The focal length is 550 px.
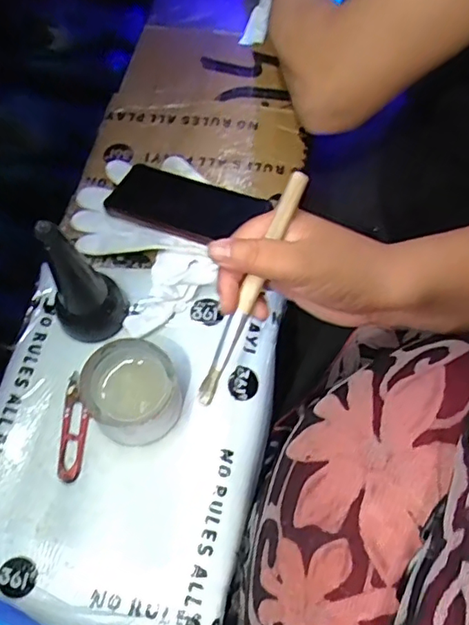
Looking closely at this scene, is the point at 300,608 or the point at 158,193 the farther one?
the point at 158,193

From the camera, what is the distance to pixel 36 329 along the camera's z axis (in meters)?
0.55

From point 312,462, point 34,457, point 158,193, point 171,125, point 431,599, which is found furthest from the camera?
point 171,125

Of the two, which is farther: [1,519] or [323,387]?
[323,387]

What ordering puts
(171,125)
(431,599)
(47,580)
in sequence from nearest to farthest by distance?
(431,599) < (47,580) < (171,125)

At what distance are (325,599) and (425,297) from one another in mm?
189

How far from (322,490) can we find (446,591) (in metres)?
0.11

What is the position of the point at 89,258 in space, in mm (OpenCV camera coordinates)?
(-156, -58, 589)

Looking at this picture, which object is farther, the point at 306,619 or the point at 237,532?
the point at 237,532

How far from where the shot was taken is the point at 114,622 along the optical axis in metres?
0.42

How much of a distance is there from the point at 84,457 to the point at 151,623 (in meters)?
0.15

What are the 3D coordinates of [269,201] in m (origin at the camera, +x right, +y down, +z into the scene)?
(0.038, -0.122, 0.616)

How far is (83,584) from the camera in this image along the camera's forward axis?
0.43 m

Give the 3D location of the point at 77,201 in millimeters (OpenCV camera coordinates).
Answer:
(-179, -125, 630)

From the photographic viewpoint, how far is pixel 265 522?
0.35 metres

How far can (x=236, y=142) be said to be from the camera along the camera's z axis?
0.67 metres

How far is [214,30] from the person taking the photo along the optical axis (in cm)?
80.0

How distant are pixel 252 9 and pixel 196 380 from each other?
0.59m

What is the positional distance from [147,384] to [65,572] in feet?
0.57

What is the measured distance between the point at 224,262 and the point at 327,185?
1.703ft

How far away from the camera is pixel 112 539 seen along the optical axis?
0.45 meters

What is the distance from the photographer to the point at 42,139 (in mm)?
718

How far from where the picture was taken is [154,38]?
2.529ft
